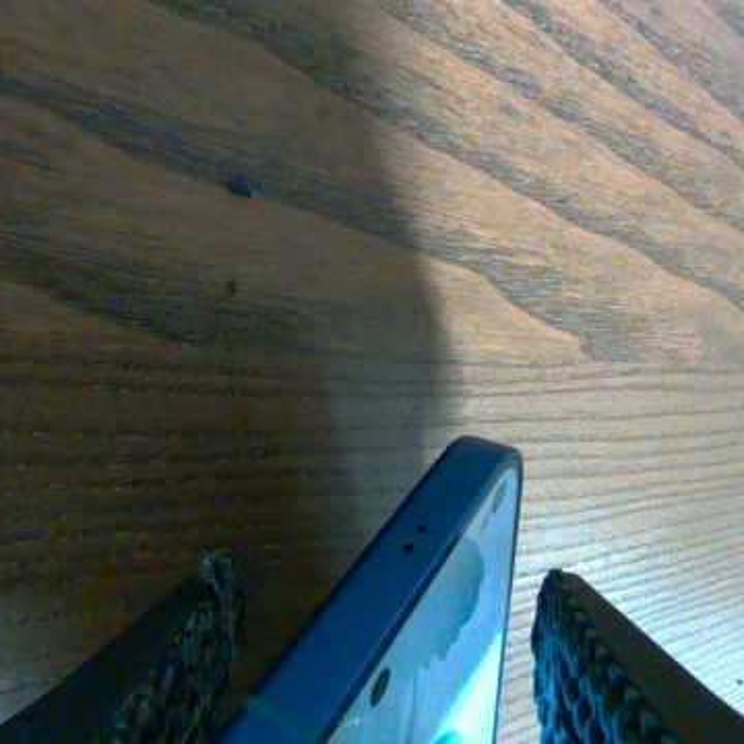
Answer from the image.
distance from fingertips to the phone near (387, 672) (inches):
1.3
